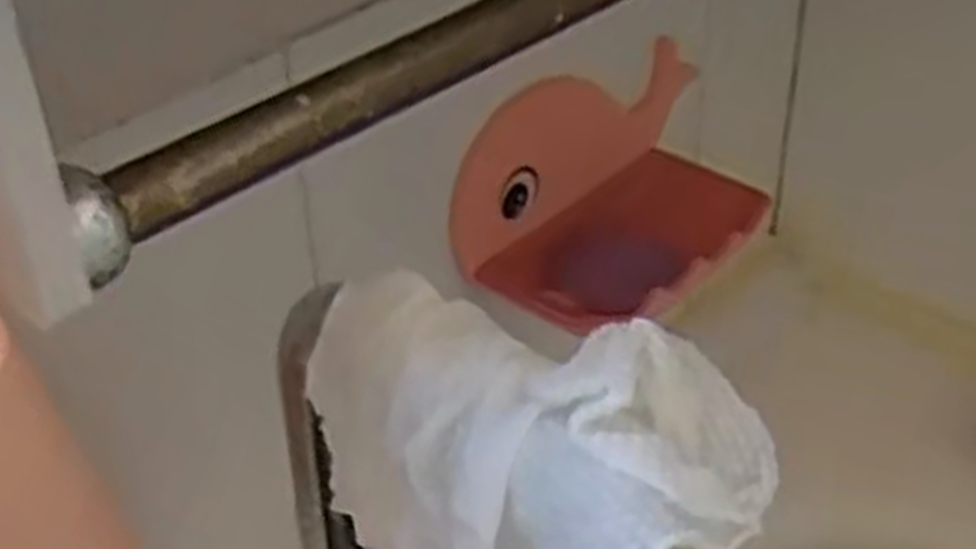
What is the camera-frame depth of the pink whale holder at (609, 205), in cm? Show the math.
Edge pixels: (448, 219), (695, 77)
Actual size across the view ≈ 12.7 cm
Apparent size = sqrt((695 - 448)^2 + (219 - 77)^2) = 285 px
Focal length ≈ 1270 px
Distance from the camera = focal length * actual size / apparent size = 1270 * 12.7 / 285 = 56.6 cm
